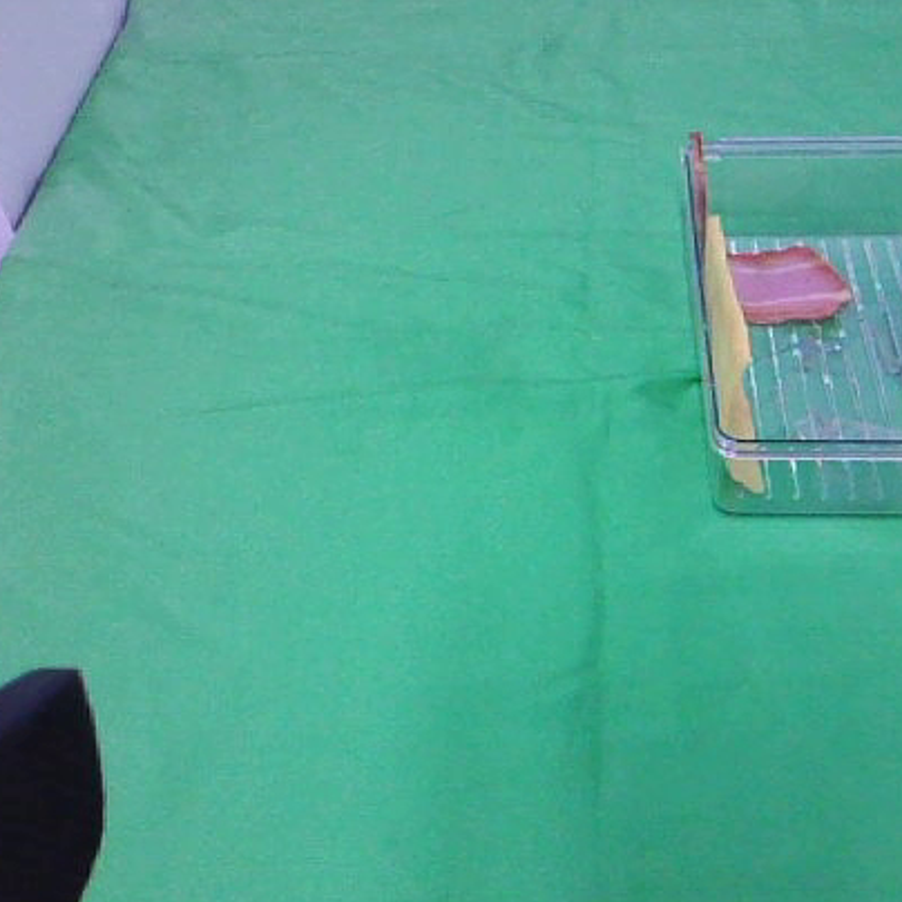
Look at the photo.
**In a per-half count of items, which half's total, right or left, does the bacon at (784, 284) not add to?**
left

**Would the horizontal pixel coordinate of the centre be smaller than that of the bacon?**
yes

